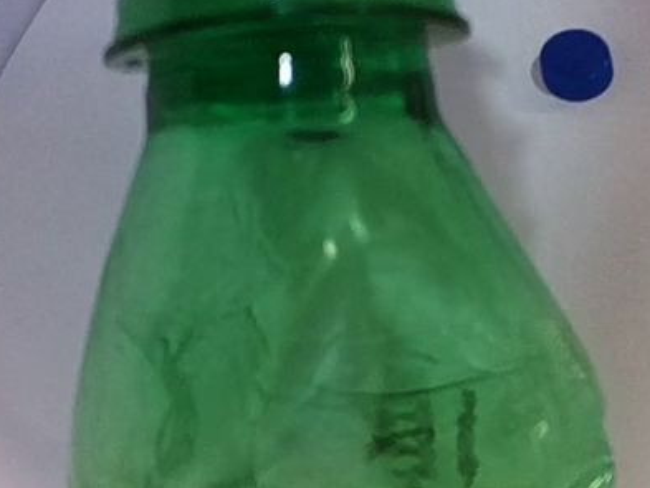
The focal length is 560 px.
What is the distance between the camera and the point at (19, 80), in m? about 0.503m
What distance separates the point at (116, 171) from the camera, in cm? about 33.7cm
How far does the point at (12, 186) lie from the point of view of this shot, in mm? about 411mm
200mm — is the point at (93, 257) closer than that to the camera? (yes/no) no
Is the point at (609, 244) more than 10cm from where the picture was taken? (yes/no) yes
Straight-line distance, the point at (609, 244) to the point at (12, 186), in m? about 0.427m
